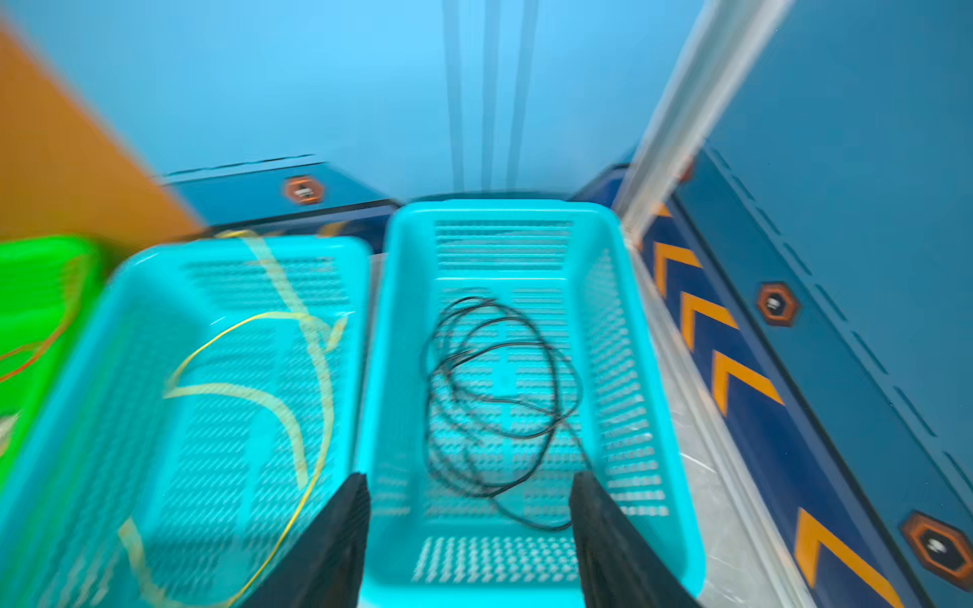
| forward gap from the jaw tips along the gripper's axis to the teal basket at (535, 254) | 37.0 cm |
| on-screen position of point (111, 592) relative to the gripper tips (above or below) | below |
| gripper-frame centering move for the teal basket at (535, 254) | right: 7.5 cm, down: 6.7 cm |
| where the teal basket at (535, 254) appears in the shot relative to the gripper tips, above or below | above |
